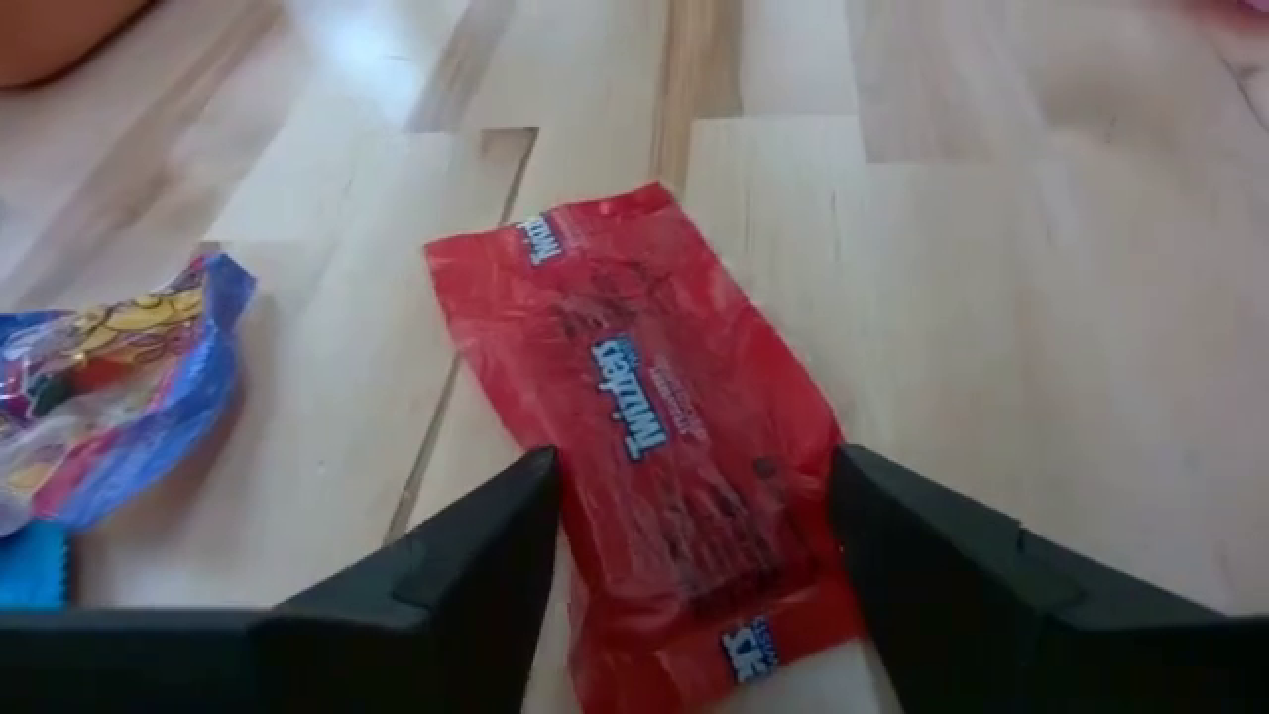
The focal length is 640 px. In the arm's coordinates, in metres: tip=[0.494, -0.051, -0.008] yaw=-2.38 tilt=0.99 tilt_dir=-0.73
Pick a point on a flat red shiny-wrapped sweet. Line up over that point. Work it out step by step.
Flat red shiny-wrapped sweet: at (665, 425)
Where the gripper would land: (699, 475)
Offset right in the image ≈ -0.005 m
Offset up in the image ≈ 0.002 m
Image right, in the arm's axes = (cos(yaw), sin(yaw)) = (cos(-2.38), sin(-2.38)) = (-0.724, -0.690)
Image up, in the arm's axes = (-sin(yaw), cos(yaw)) = (0.690, -0.724)
Move = offset right × image right + offset up × image up = -0.005 × (-0.724, -0.690) + 0.002 × (0.690, -0.724) = (0.005, 0.002) m
New position = tip + move = (0.494, -0.051) + (0.005, 0.002) = (0.499, -0.049) m
Length of the move = √(0.005² + 0.002²) = 0.005 m
Lined up before moving (within 0.02 m)? 0.005 < 0.02, so yes
